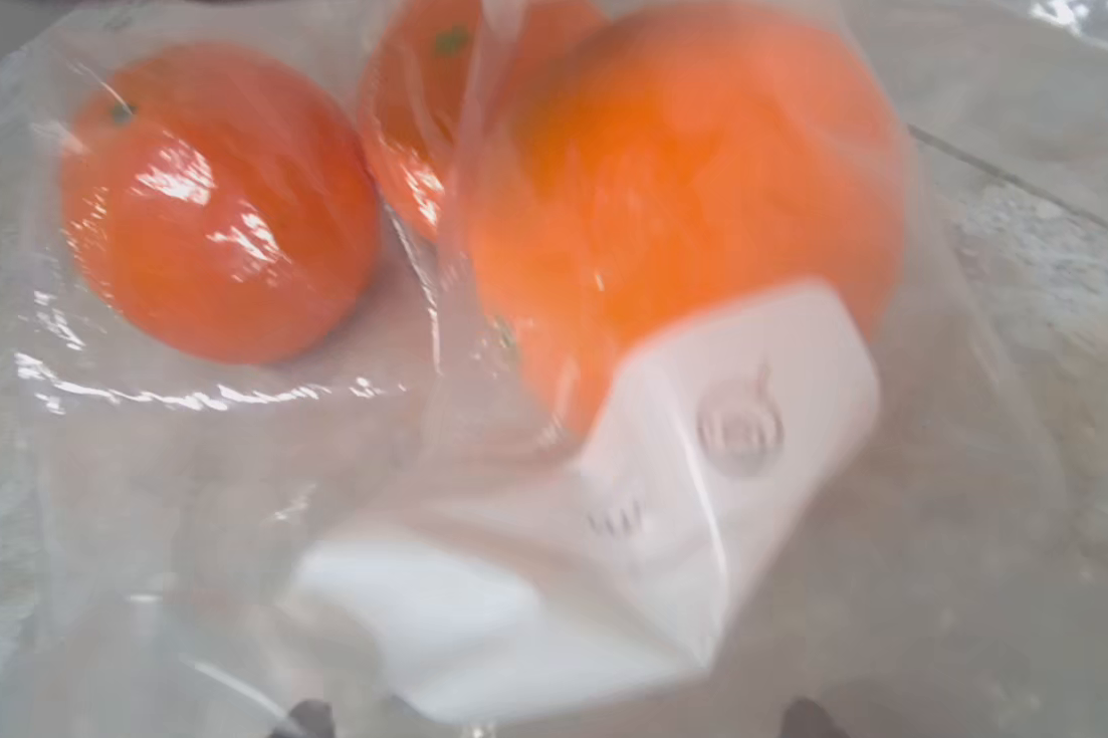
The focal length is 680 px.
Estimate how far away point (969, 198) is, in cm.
16.8
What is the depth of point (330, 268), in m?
0.175
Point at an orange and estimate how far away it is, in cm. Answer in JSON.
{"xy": [215, 188], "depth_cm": 15.8}
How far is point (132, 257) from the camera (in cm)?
15.9
